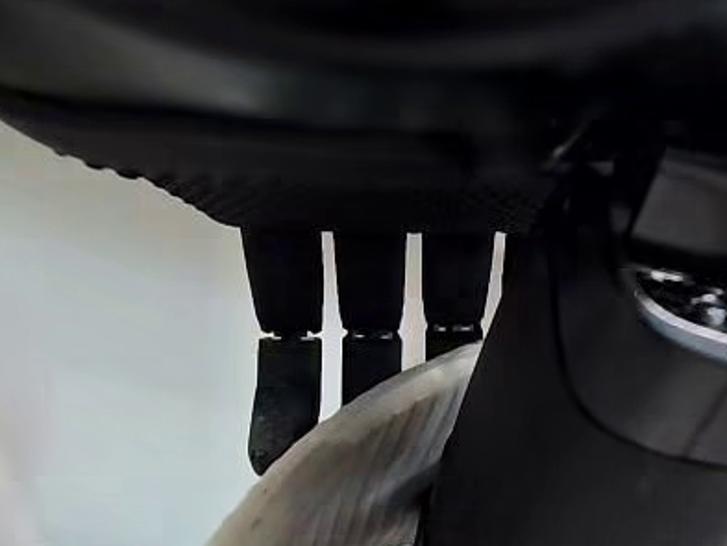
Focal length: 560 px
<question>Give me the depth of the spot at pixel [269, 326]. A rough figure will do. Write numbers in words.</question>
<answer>One hundred thirty-eight millimetres</answer>
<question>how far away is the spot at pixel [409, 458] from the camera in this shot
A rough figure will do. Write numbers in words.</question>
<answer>Eighty-eight millimetres</answer>
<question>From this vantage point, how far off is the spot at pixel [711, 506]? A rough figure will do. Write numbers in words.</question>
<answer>Fifty-five millimetres</answer>
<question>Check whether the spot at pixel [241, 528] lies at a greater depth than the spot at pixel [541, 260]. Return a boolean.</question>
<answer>True</answer>
